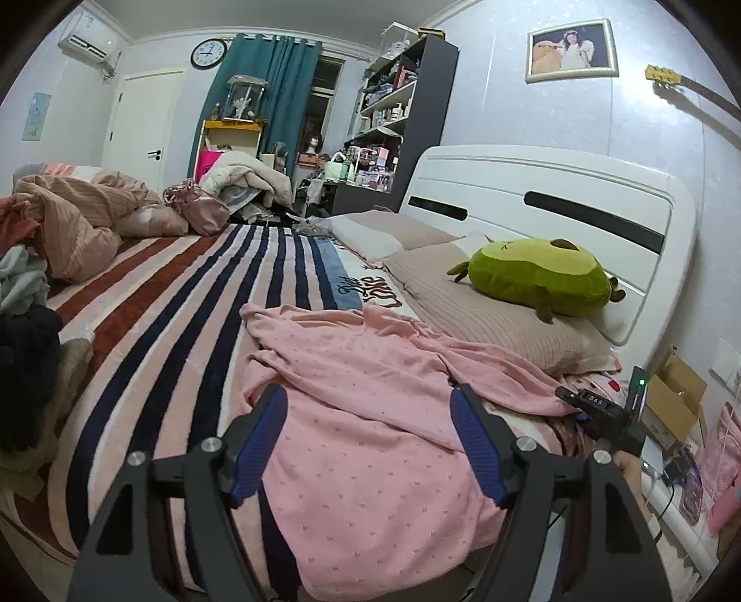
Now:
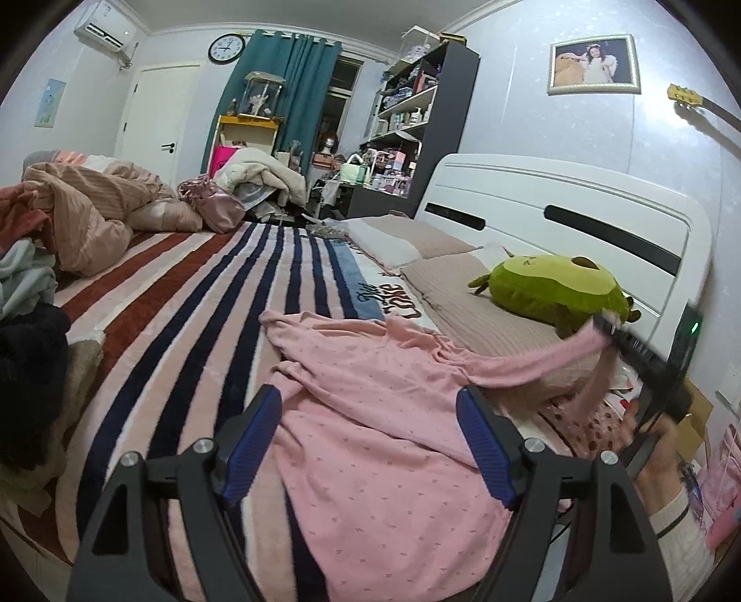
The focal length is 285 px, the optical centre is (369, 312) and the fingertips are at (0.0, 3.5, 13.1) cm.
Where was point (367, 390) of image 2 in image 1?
[340, 374]
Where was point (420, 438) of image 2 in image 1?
[392, 419]
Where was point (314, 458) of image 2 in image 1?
[283, 438]
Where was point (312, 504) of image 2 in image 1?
[281, 481]
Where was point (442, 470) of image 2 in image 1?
[414, 450]
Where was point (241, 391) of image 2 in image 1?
[219, 380]
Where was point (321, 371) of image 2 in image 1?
[295, 357]
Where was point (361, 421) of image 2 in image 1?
[332, 403]
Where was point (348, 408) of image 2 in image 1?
[319, 391]
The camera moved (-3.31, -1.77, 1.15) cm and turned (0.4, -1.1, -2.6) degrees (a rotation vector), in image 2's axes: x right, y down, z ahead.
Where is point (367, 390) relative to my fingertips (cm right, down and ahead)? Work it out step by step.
In image 1: (340, 374)
Lens distortion: small
Without the rotation = (340, 374) rotated by (-0.4, 1.1, 2.6) degrees = (343, 375)
Parallax in x = 343 − 367 = -24 px
Pixels from centre = 343 − 369 = -26 px
Depth = (focal length × move right − pixels from centre × move ahead) / parallax = (285 × (-3.31) − (-26) × 1.15) / (-24) = (-943.35 − (-29.9)) / (-24) = -913.45 / (-24) = 38.1 cm
Right of the camera ≈ -0.3 cm
Down from the camera ≈ 10.6 cm
From the fingertips = (right, down, depth) − fingertips = (-0.3, 10.6, 38.1) − (0.0, 3.5, 13.1) = (-0.3, 7.1, 25.0) cm
Would the fingertips close on that exact spot? no
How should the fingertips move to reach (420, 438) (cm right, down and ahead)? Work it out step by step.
In image 1: (392, 419)
Lens distortion: too large to triangulate
Depth ≈ 30.8 cm
Right of the camera ≈ 6.0 cm
Down from the camera ≈ 14.8 cm
From the fingertips = (right, down, depth) − fingertips = (6.0, 14.8, 30.8) − (0.0, 3.5, 13.1) = (6.0, 11.3, 17.7) cm
Would the fingertips close on that exact spot? no
